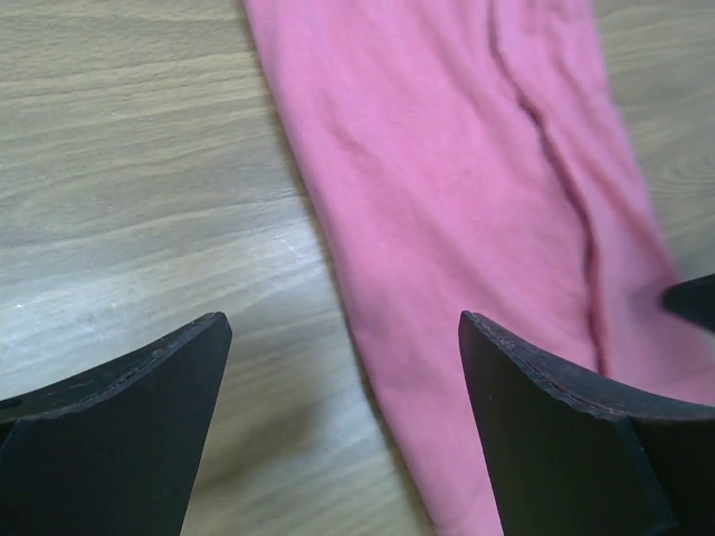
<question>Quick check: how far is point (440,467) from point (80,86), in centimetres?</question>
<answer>23.2 centimetres.</answer>
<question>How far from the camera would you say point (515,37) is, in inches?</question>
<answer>10.8 inches.</answer>
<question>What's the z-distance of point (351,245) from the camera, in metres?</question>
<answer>0.206 metres.</answer>
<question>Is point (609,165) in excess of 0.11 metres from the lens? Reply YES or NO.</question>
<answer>YES.</answer>
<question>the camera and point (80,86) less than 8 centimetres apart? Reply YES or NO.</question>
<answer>NO.</answer>
